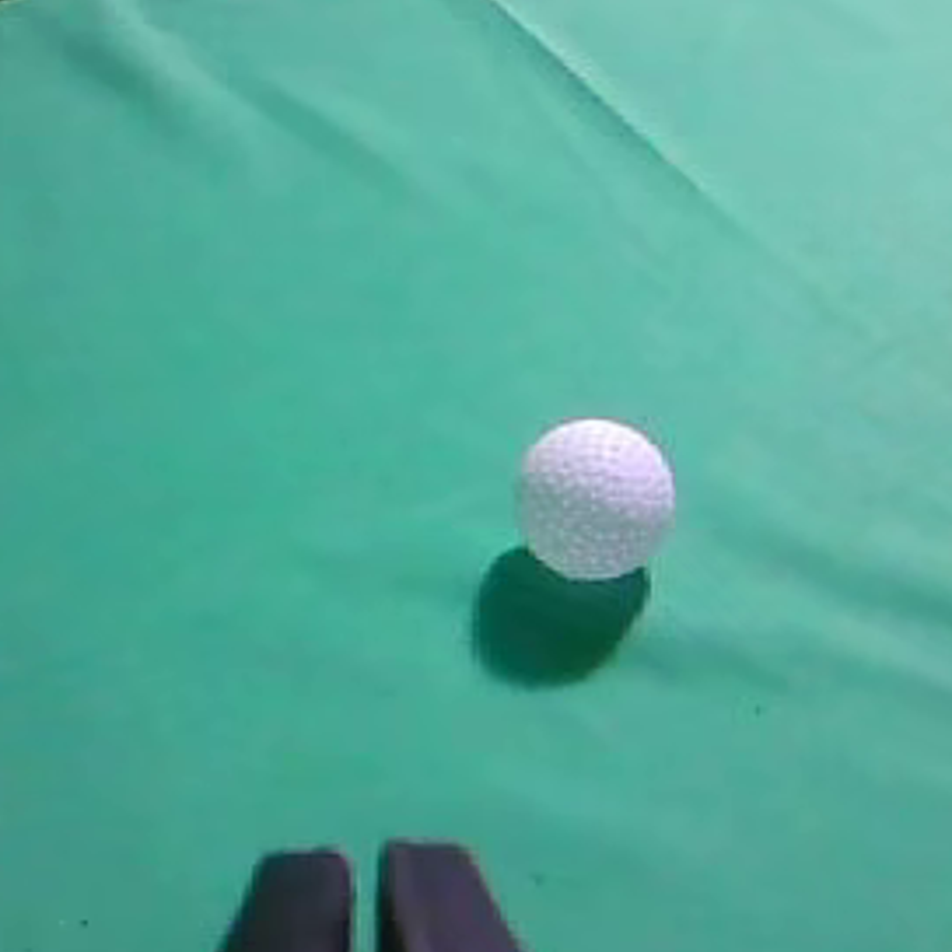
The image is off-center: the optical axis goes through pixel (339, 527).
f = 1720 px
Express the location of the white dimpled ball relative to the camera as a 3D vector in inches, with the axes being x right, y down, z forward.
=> (2.4, -0.5, 16.5)
